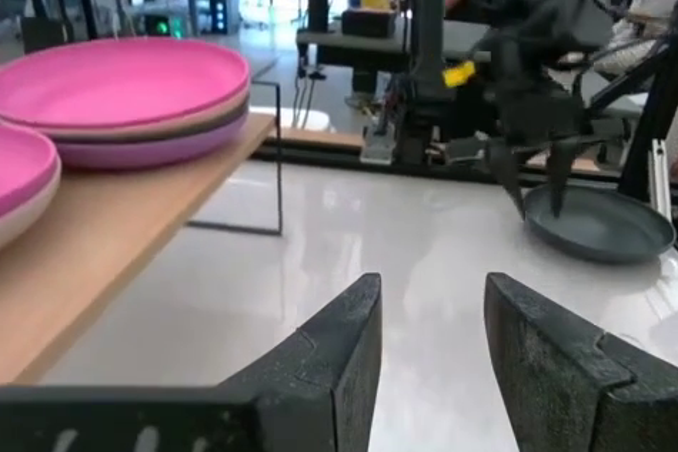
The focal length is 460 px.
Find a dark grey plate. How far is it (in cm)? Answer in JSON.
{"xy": [608, 230], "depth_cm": 62.8}
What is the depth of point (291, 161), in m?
0.74
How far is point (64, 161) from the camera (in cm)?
31.0
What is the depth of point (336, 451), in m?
0.06
